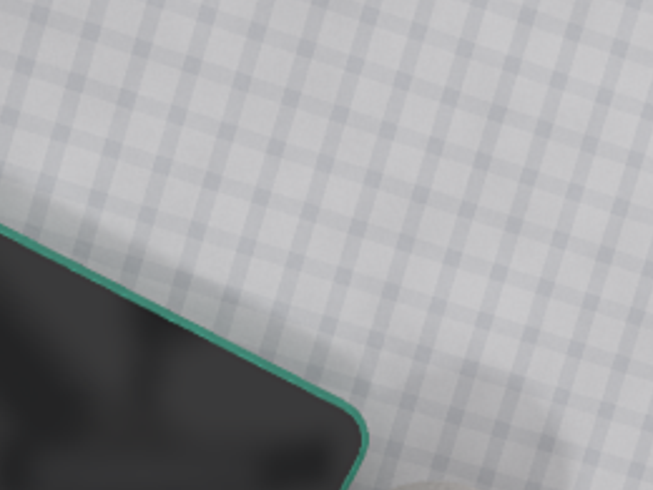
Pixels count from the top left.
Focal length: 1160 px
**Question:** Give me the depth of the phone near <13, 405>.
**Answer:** Maybe 258 mm.

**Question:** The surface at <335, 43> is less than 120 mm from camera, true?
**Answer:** No.

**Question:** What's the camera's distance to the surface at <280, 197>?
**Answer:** About 277 mm.

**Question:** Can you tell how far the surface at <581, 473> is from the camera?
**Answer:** Approximately 284 mm.

